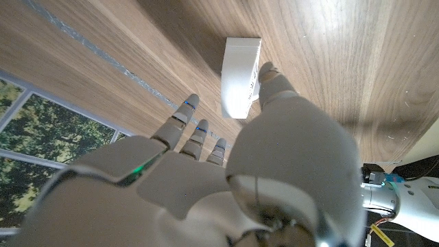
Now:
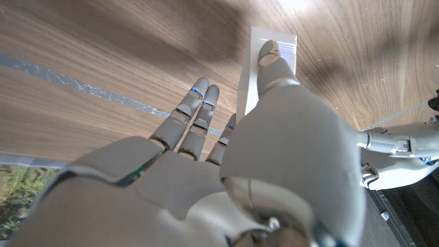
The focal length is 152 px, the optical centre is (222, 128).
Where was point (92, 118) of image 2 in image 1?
[61, 53]
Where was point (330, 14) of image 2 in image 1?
[303, 56]
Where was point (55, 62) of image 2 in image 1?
out of view
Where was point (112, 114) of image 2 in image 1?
[84, 58]
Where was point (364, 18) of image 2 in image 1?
[332, 72]
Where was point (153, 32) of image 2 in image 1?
[134, 0]
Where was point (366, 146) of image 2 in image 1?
hidden
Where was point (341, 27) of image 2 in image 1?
[312, 71]
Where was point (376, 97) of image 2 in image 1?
hidden
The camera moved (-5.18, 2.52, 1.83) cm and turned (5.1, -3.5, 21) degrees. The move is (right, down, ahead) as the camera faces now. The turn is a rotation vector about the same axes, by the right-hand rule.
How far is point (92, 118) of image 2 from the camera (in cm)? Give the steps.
Same point in image 1: (61, 53)
Lens distortion: small, but non-square pixels can throw off triangulation
Depth by eye ≈ 26.4 cm
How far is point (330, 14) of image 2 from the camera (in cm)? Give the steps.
Same point in image 1: (303, 56)
Lens distortion: small, but non-square pixels can throw off triangulation
Depth by eye ≈ 19.9 cm
